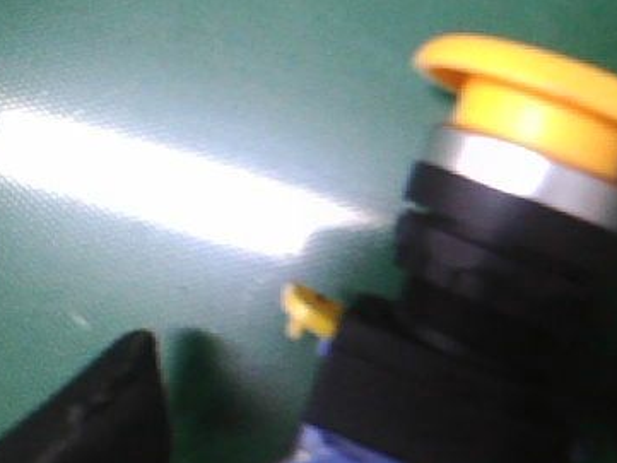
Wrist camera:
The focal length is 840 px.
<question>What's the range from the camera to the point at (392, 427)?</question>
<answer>~10 cm</answer>
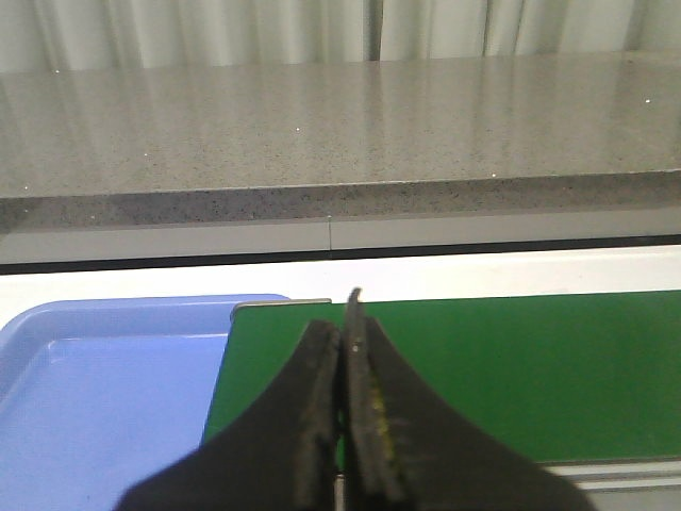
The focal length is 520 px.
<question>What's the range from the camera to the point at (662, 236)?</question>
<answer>~59 cm</answer>
